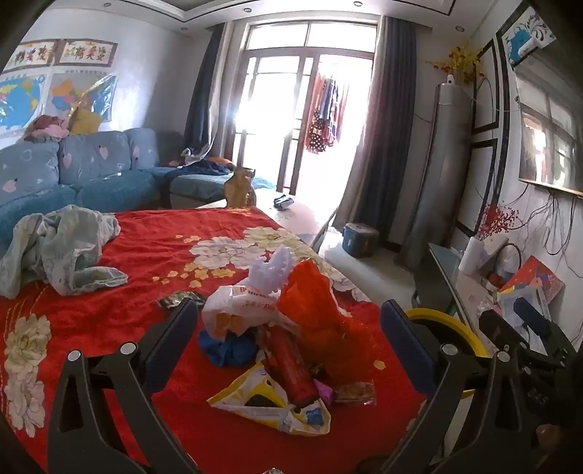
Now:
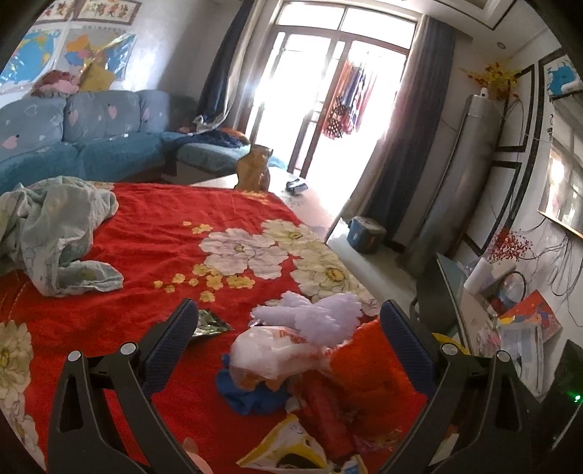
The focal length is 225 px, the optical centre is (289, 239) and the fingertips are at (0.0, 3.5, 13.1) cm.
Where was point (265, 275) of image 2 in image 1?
[244, 266]
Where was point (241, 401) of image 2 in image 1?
[218, 353]
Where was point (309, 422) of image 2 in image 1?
[275, 370]
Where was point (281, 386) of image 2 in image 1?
[245, 333]
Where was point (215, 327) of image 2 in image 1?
[200, 303]
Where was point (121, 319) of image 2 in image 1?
[126, 303]
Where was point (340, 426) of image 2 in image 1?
[302, 371]
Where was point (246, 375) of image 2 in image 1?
[216, 324]
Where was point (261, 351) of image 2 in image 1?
[224, 301]
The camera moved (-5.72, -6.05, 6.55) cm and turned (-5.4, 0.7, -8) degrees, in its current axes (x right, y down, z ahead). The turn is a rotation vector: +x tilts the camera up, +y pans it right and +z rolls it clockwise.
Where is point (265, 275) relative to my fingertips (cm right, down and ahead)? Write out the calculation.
Match in image 1: (244, 266)
Lens distortion: small
With the camera's turn undone = (244, 266) rotated by (5.4, -0.7, 8) degrees = (240, 238)
Shift in y = 238 - 275 = -37 px
Pixels from centre = 238 - 239 = -1 px
Depth = (focal length * move down - pixels from centre * move ahead) / shift = (225 * (-6.05) - (-1) * 6.55) / (-37) = (-1361.25 - (-6.55)) / (-37) = -1354.7 / (-37) = 36.6 cm
Right of the camera = (x - centre x) * depth / focal length = (265 - 289) * 36.6 / 225 = -3.9 cm
Down from the camera = (y - centre y) * depth / focal length = (275 - 239) * 36.6 / 225 = 5.9 cm
Offset = (right, down, depth) - fingertips = (-3.9, 5.9, 36.6) - (0.0, 3.5, 13.1) = (-3.9, 2.4, 23.5) cm
Between the fingers? no
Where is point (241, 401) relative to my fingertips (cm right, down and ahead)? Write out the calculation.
Match in image 1: (218, 353)
Lens distortion: too large to triangulate
Estimated depth ~ 17.3 cm
Right of the camera ~ -4.7 cm
Down from the camera ~ 15.8 cm
Offset = (right, down, depth) - fingertips = (-4.7, 15.8, 17.3) - (0.0, 3.5, 13.1) = (-4.7, 12.3, 4.2) cm
Between the fingers? no
